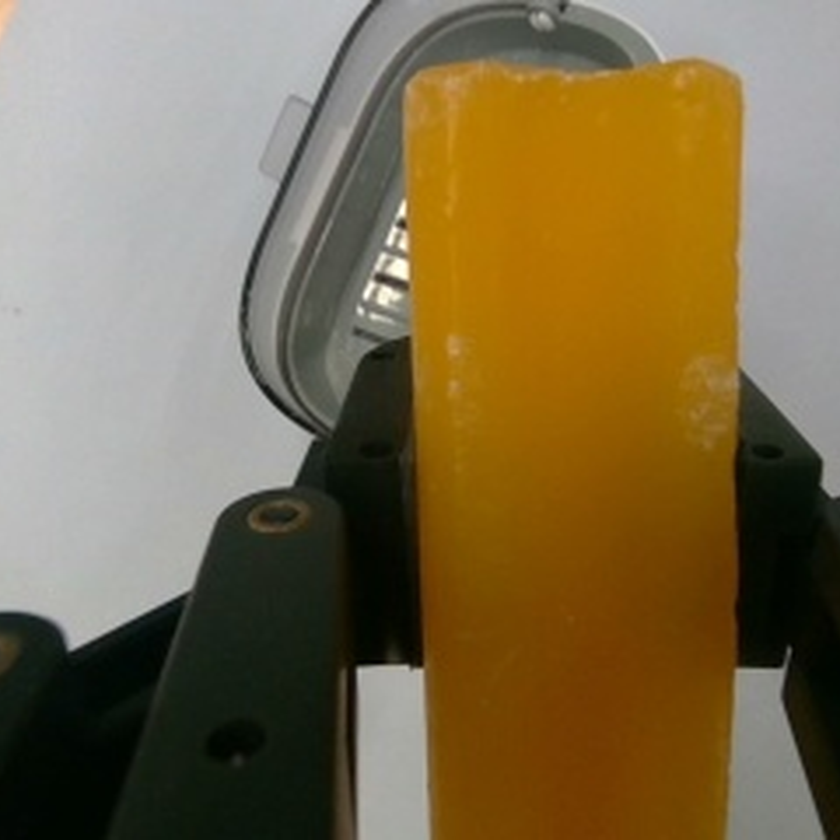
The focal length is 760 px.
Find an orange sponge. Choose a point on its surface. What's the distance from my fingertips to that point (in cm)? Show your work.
Where the fingertips would meet: at (523, 387), depth ≈ 10.8 cm
Orange sponge: at (575, 435), depth ≈ 7.5 cm
Ahead = object depth − fingertip depth = 7.5 − 10.8 = -3.3 cm
Right of the fingertips ≈ 0.4 cm
Down from the fingertips ≈ 0.6 cm
Distance = √(ahead² + right² + down²) = √((-3.3)² + 0.4² + 0.6²) = 3.4 cm
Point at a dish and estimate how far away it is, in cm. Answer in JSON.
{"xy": [316, 264], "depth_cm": 21.1}
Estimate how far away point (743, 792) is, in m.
0.212
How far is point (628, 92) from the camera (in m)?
0.072
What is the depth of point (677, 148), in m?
0.073
